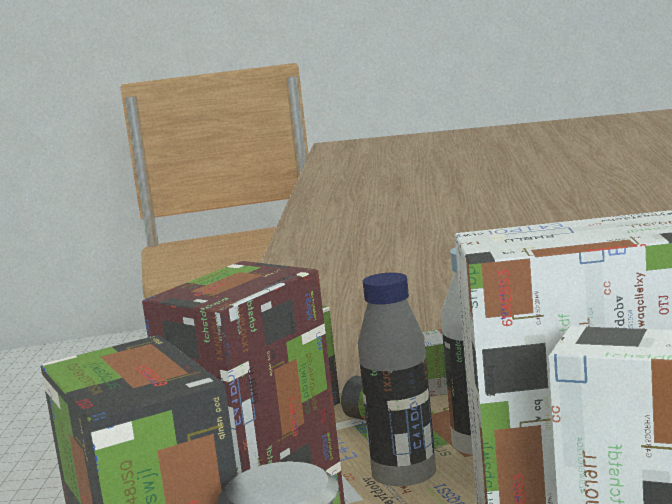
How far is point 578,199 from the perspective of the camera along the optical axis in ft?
5.05

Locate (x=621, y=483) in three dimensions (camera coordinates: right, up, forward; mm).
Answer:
(126, -102, 504)

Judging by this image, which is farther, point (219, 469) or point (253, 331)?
point (253, 331)

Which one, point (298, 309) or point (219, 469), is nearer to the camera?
point (219, 469)

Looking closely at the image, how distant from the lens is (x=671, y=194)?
1.51 m

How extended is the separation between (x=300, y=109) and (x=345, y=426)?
75.31 inches

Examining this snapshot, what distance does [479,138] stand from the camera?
208.7 cm

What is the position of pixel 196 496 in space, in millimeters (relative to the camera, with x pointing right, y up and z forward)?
(-62, -110, 513)

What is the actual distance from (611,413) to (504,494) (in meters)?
0.09

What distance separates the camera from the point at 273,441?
0.69 meters

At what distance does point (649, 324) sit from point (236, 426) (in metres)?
0.25

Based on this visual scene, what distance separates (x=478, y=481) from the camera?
60.9 centimetres

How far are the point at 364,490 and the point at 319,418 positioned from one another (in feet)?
0.27

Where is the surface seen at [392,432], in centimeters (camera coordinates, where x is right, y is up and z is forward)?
(3.8, -12.1, 76.9)

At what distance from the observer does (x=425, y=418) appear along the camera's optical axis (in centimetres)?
77.5

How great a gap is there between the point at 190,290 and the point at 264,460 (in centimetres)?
11.2

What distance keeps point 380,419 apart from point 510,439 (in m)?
0.22

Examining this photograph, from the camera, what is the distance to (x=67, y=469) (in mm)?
556

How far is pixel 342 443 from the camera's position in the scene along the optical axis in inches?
33.74

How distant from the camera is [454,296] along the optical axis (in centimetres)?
79.5
